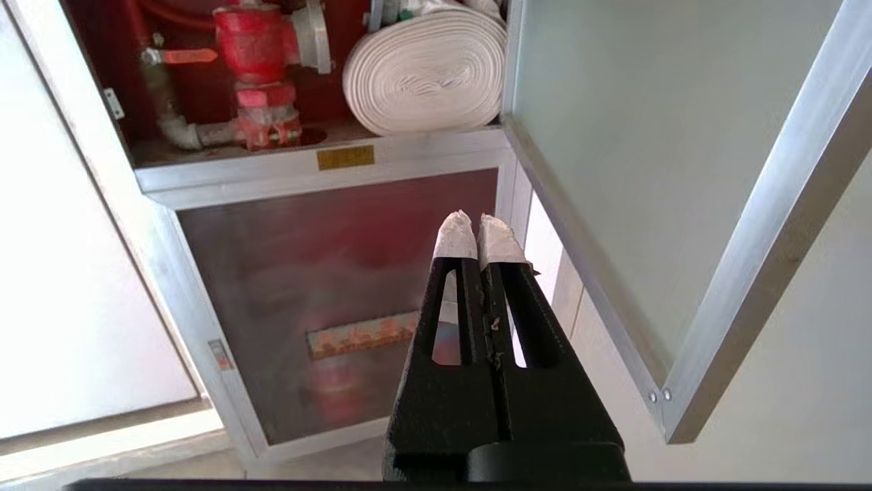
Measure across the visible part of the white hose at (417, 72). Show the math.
True span ≈ 25.8 cm
Endpoints: (343, 77), (504, 67)
Span in the image = √((504 - 343)² + (77 - 67)²) = 161 px
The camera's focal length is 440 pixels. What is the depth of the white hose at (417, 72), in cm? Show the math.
Depth = focal length · true span / span in the image = 440 · 25.8 / 161 = 70.5 cm
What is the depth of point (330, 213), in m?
0.765
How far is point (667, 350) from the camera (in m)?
0.328
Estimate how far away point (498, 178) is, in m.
0.811
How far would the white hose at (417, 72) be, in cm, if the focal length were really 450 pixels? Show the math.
Depth = focal length · true span / span in the image = 450 · 25.8 / 161 = 72.1 cm
